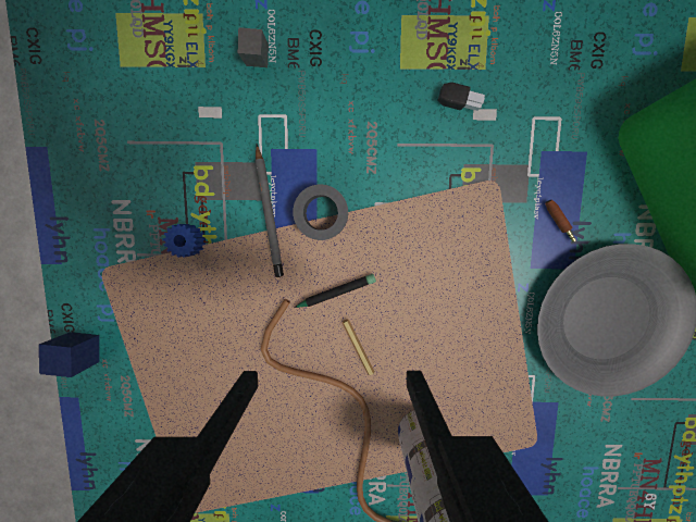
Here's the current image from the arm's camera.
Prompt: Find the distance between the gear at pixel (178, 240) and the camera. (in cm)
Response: 27.0 cm

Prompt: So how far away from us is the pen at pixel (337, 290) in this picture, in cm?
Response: 27.6 cm

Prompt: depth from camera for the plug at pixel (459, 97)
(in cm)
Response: 25.2 cm

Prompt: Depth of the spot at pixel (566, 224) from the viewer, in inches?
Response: 10.6 in

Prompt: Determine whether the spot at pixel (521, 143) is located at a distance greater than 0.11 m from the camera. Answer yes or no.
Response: yes

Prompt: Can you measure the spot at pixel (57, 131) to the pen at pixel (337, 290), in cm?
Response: 31.1 cm

